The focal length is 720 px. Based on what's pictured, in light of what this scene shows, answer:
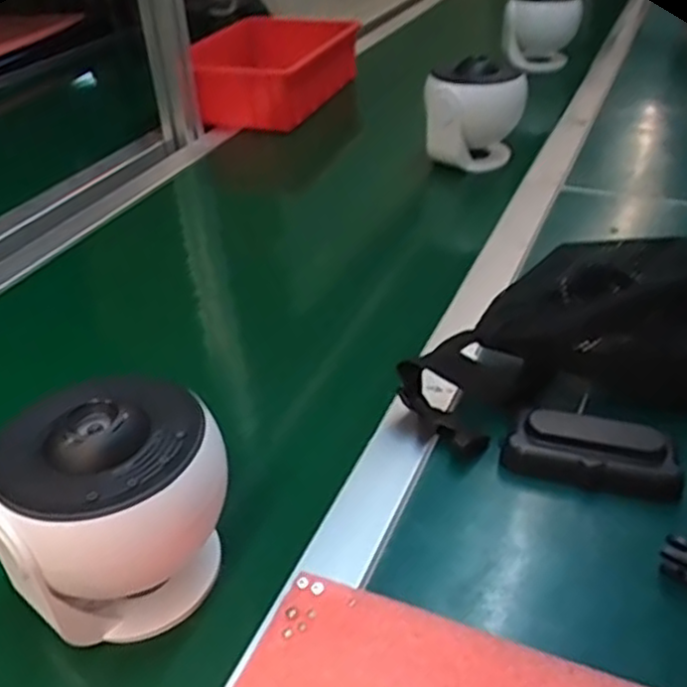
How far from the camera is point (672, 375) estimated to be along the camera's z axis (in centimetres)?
47.8

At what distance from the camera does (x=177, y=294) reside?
1183mm

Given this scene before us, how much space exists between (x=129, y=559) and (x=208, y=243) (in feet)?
2.666

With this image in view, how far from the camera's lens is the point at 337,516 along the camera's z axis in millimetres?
452

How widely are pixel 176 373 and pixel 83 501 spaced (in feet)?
3.232

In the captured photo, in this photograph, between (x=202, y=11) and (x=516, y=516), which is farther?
(x=202, y=11)

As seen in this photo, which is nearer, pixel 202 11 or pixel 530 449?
pixel 530 449

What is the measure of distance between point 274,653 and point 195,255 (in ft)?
2.704

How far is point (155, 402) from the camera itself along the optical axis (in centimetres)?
38.1

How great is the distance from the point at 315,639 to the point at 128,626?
10.5 centimetres

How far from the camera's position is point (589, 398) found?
1.707ft

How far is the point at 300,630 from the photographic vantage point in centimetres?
36.8

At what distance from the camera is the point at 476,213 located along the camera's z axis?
35.79 inches

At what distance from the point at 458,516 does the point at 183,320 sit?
0.852 m

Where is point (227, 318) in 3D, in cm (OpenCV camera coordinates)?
(-19.0, -4.1, 118.3)

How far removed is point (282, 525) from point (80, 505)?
101.4 centimetres

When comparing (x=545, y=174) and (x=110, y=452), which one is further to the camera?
(x=545, y=174)

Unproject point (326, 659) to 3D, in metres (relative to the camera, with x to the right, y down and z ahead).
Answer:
(-0.009, 0.155, 0.354)

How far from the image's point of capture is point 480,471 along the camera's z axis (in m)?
0.474

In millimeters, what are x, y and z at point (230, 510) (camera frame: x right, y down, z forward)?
(-202, 300, 1297)

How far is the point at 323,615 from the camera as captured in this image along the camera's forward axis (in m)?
0.374

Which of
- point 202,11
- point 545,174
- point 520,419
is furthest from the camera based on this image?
point 202,11

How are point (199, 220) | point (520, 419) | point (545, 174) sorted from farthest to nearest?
1. point (199, 220)
2. point (545, 174)
3. point (520, 419)
